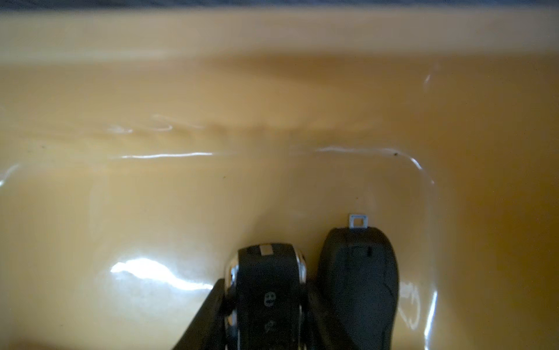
Judging by eye, the car key at pixel (267, 288) is 7.6 centimeters from the camera.
The distance between the lens and the surface at (446, 286) is 10.3 centimeters.
Relative to the camera, the surface at (454, 321) sits at a depth of 10.5 centimeters.
The estimated depth of the surface at (158, 328) from the camera is 10.0 centimeters.
The distance between the lens and the surface at (310, 191) is 9.6 centimeters.
The estimated depth of the surface at (87, 197) from the camera is 9.3 centimeters.
